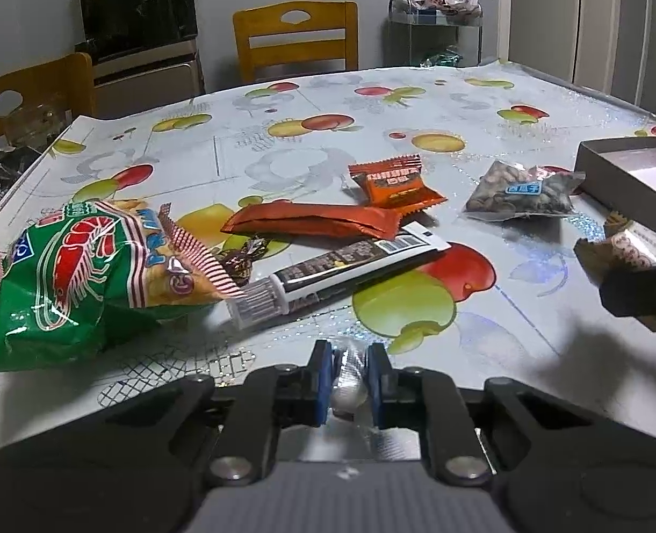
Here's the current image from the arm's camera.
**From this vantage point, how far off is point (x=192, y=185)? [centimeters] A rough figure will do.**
34 cm.

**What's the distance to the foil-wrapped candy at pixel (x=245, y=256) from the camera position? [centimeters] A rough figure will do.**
23 cm.

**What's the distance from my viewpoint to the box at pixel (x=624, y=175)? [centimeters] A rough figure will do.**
24 cm.

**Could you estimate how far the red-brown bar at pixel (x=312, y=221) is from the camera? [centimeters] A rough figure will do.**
25 cm.

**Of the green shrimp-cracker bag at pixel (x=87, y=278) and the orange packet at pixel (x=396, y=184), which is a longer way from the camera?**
The orange packet.

